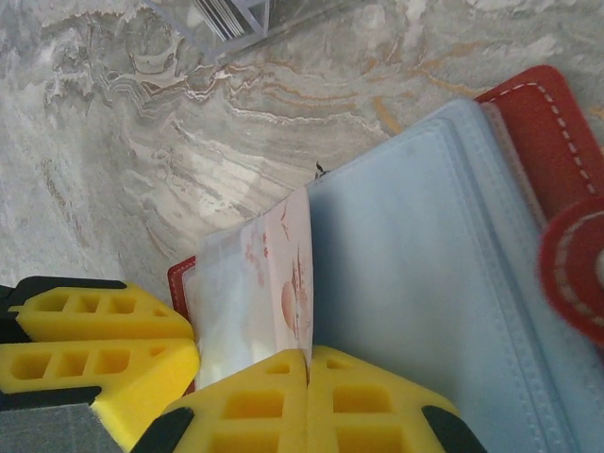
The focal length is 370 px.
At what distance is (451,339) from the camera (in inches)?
2.96

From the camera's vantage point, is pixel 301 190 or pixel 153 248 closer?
pixel 301 190

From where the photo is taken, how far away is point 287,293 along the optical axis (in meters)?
0.101

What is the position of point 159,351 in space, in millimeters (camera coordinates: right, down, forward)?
(-52, 46, 134)

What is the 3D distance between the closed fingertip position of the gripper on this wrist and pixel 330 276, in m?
0.023

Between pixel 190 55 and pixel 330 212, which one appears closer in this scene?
pixel 330 212

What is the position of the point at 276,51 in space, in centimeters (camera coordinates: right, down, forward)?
(-1.0, -6.5, 13.5)

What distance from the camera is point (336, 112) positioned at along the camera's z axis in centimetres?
11.7

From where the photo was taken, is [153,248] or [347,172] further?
[153,248]

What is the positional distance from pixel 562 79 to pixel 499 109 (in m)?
0.012

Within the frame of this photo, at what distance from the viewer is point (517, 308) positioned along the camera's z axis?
0.223 feet

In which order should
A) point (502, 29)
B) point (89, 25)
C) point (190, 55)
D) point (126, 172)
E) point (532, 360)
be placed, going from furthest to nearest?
point (89, 25)
point (126, 172)
point (190, 55)
point (502, 29)
point (532, 360)

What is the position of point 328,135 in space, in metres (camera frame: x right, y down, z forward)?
(0.008, -0.029, 0.118)

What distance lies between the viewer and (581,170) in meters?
0.071

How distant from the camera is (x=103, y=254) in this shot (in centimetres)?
22.3

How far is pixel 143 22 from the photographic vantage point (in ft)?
0.660

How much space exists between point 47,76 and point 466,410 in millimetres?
375

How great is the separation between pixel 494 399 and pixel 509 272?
24 millimetres

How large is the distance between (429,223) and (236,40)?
105mm

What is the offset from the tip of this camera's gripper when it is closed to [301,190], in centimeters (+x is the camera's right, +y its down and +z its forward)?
(-0.2, -4.5, 0.5)

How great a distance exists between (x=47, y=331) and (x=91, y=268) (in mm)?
111

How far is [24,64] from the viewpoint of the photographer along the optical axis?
1.152 ft

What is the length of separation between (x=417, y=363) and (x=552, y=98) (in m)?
0.063

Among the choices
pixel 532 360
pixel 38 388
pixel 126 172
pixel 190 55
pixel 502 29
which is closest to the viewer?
pixel 532 360

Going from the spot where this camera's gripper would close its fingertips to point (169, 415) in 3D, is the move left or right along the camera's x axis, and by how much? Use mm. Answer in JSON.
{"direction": "left", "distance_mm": 24}

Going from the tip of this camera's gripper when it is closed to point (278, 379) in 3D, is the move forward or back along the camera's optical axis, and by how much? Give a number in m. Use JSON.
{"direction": "back", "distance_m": 0.019}

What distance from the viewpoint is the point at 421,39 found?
100mm
